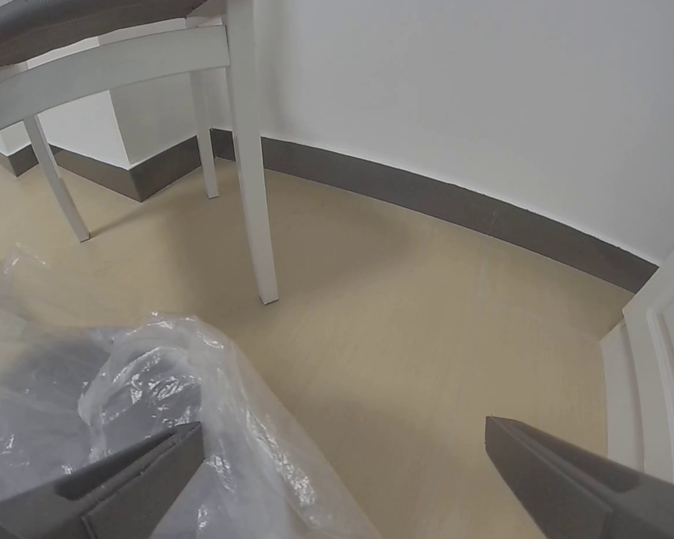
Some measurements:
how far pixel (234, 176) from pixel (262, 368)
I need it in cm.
57.6cm.

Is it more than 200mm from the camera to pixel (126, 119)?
Yes.

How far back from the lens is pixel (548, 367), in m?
0.414m.

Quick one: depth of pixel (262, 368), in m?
0.404m.

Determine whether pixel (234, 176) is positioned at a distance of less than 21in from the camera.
No.

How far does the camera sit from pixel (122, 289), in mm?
487mm.

